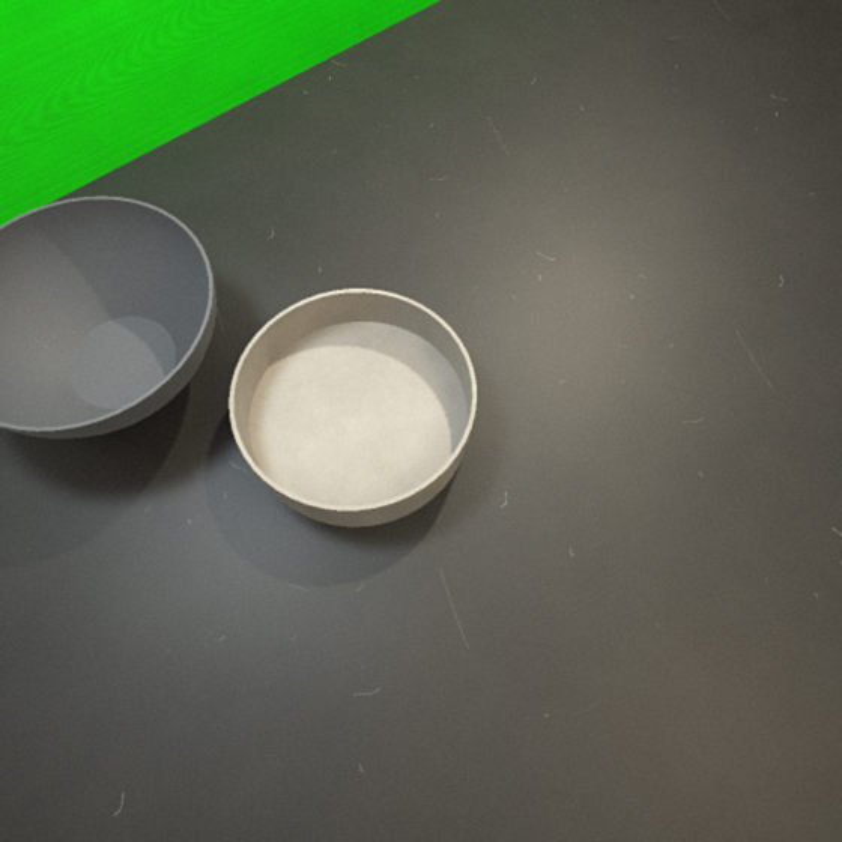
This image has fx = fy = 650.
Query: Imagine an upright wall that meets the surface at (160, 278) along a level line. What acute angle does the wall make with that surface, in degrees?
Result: Approx. 40 deg.
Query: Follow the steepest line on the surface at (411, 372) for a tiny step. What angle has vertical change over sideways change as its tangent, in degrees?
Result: Approx. 0 deg.
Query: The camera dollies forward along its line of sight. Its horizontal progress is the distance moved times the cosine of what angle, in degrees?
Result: Approx. 66 deg.
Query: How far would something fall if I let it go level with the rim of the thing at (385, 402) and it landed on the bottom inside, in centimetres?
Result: Approx. 3 cm.
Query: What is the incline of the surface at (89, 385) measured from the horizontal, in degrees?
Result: Approx. 0 deg.
